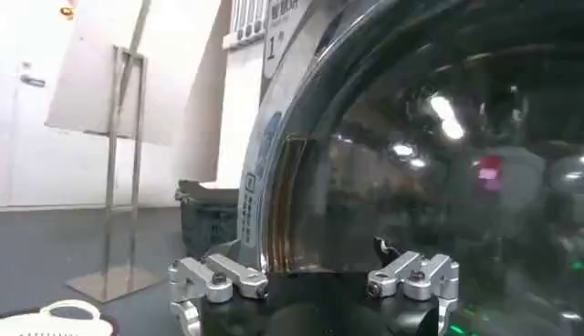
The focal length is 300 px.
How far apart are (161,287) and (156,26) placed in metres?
1.15

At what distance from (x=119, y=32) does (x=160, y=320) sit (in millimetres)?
1134

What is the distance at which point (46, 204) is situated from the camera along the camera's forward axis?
257.0 cm

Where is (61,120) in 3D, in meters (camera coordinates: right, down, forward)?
(-0.913, -0.210, 1.166)

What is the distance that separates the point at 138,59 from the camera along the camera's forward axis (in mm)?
1308

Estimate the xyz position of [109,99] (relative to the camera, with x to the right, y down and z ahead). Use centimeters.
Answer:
(-78.5, -31.5, 126.0)

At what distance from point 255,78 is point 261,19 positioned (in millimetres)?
323

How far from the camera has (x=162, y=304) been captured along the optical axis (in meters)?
1.19

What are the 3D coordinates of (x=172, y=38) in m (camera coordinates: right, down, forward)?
(-0.570, -0.622, 1.384)

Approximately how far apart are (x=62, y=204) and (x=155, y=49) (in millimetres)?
2109

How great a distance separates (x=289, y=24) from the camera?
423mm

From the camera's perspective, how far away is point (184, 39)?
4.692 feet

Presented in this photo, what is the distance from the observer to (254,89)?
70.25 inches

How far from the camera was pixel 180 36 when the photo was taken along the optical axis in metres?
1.41

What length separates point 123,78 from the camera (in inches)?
50.69

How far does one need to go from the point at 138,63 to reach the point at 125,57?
54 millimetres

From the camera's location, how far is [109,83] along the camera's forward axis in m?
1.25

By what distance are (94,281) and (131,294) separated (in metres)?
0.20
